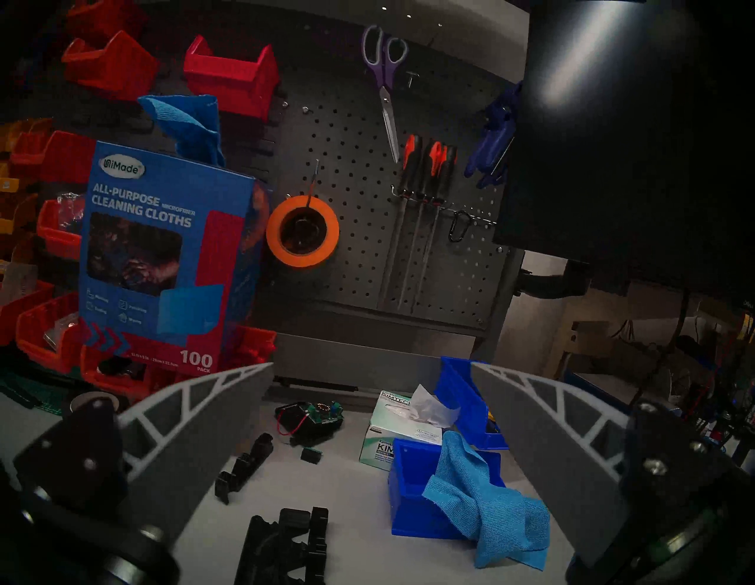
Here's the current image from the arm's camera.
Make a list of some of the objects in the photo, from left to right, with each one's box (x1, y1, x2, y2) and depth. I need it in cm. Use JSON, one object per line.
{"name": "red plastic bin", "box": [80, 346, 176, 405], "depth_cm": 33.2}
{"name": "blue cloth", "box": [137, 95, 225, 167], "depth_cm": 26.4}
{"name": "red plastic bin", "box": [184, 35, 280, 122], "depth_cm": 33.5}
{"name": "black plastic part", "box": [215, 433, 273, 505], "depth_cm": 34.8}
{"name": "black plastic part", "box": [234, 507, 328, 585], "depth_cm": 22.8}
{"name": "black plastic part", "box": [300, 447, 322, 464], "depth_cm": 42.5}
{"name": "white green tissue box", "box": [360, 391, 442, 471], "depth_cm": 45.6}
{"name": "purple scissors", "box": [362, 24, 408, 163], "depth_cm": 38.7}
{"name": "screwdriver", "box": [378, 134, 422, 309], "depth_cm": 48.7}
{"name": "blue plastic bin", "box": [388, 438, 505, 540], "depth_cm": 40.7}
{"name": "screwdriver", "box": [398, 139, 443, 310], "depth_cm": 48.4}
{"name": "screwdriver", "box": [410, 145, 457, 314], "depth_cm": 48.8}
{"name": "blue cloth", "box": [423, 431, 550, 570], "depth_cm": 29.0}
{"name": "blue plastic bin", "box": [435, 357, 509, 450], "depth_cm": 49.2}

